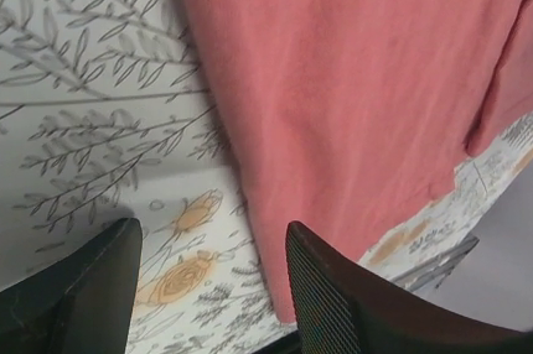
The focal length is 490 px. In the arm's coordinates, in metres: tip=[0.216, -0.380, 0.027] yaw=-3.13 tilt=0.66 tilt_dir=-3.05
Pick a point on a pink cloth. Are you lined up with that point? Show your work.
Pink cloth: at (366, 4)
Where the gripper would land if lowered straight down: (179, 201)
Offset right in the image ≈ 0.064 m
Offset up in the image ≈ 0.051 m
Image right, in the arm's axes = (cos(yaw), sin(yaw)) = (cos(-3.13), sin(-3.13)) = (-1.000, -0.012)
Image up, in the arm's axes = (-sin(yaw), cos(yaw)) = (0.012, -1.000)
Move = offset right × image right + offset up × image up = 0.064 × (-1.000, -0.012) + 0.051 × (0.012, -1.000) = (-0.063, -0.052) m
New position = tip + move = (0.216, -0.380) + (-0.063, -0.052) = (0.153, -0.432) m
Distance to move = √((-0.063)² + (-0.052)²) = 0.082 m
Lined up (within 0.02 m)? 0.082 ≥ 0.02, so no
